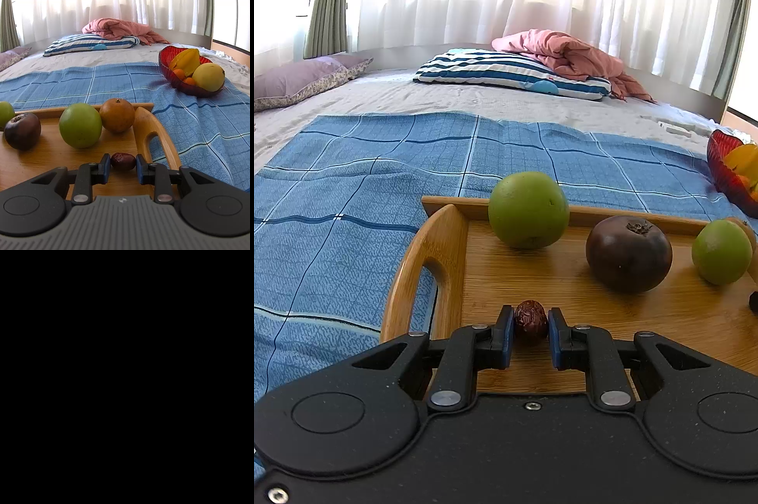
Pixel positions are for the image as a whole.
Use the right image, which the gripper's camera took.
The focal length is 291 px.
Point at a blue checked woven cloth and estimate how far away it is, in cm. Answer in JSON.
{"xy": [340, 202], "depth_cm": 23.6}
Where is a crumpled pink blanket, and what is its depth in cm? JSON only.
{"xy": [565, 53], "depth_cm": 84.6}
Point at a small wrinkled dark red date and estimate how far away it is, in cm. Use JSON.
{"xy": [531, 320], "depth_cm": 14.7}
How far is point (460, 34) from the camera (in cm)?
113.9
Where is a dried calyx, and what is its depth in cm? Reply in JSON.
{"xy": [638, 226], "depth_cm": 19.9}
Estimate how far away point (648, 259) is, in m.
0.186
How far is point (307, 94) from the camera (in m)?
0.701
